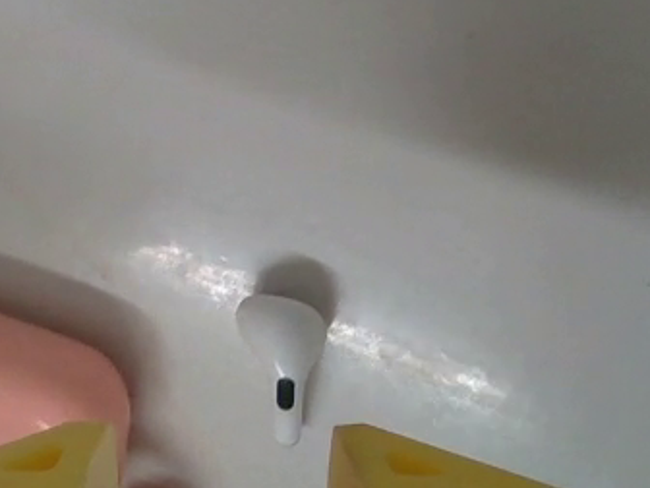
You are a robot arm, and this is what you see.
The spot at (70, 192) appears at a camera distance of 144 mm.
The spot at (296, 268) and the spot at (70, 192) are 47 mm apart.
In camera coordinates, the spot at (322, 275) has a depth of 141 mm.
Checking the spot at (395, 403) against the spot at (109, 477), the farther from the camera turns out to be the spot at (395, 403).
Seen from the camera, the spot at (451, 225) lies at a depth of 132 mm.
